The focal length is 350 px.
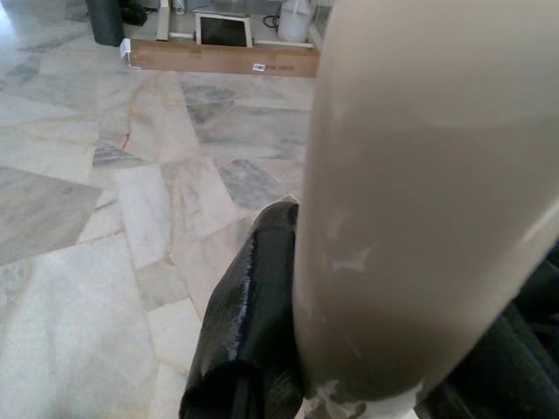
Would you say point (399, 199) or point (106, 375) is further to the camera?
point (106, 375)

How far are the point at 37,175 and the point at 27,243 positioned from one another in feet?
0.77

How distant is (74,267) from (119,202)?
0.712ft

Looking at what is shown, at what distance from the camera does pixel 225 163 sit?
1.16 meters

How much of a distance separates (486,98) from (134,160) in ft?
3.83

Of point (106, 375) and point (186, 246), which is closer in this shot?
point (106, 375)

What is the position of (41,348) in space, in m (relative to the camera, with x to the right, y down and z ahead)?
(-0.494, 0.295, 0.737)

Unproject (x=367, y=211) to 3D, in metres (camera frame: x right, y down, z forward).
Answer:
(0.014, 0.001, 0.058)

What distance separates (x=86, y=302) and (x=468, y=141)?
0.92 metres

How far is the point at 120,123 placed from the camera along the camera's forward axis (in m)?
1.21

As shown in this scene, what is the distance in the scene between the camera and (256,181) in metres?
1.13

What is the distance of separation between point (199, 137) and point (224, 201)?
0.982 ft

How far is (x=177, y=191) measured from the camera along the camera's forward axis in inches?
41.49

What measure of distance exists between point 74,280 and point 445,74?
952 millimetres

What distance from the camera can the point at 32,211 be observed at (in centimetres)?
93.5

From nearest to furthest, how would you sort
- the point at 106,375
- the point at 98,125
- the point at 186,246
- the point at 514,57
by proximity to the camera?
the point at 514,57 → the point at 106,375 → the point at 186,246 → the point at 98,125

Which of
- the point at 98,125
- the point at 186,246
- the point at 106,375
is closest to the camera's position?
the point at 106,375

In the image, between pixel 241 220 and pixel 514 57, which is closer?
pixel 514 57

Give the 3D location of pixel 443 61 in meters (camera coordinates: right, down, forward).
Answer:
(0.026, -0.023, 0.055)

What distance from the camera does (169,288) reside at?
33.75 inches

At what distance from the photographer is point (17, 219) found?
91.4 centimetres

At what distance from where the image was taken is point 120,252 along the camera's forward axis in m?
0.90

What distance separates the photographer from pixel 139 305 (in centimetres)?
82.0
